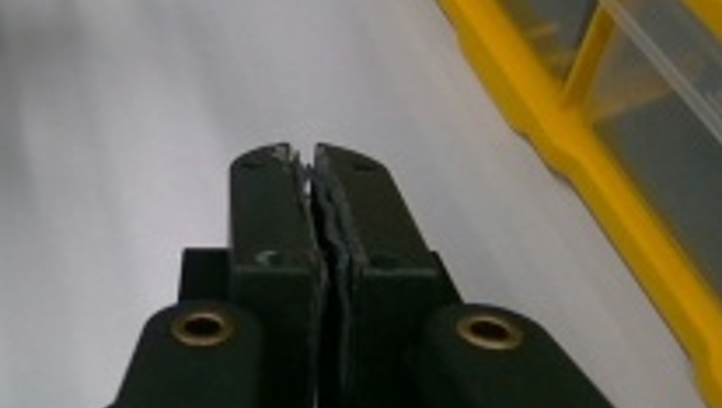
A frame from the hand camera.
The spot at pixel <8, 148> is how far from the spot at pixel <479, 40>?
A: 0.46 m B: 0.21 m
B
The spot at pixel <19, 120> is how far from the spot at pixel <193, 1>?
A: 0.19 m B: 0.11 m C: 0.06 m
B
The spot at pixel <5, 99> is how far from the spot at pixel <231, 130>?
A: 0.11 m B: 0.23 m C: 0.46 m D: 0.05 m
A
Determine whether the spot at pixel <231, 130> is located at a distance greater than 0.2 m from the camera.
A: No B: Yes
B
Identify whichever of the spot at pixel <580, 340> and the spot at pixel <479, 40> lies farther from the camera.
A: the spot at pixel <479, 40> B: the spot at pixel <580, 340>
A
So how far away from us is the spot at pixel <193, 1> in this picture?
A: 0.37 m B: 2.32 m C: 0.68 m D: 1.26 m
A
